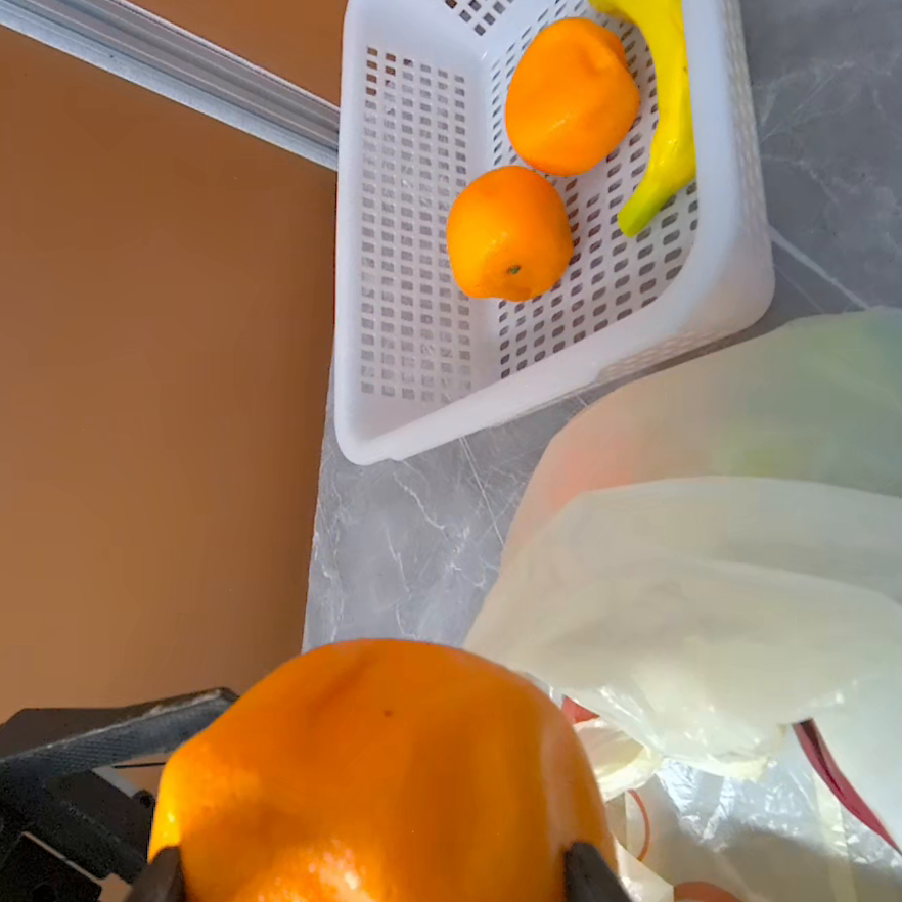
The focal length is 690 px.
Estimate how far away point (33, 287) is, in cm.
60.8
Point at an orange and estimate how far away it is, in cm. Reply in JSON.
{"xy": [373, 810], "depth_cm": 8.5}
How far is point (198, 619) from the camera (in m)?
0.680
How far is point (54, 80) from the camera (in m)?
0.620
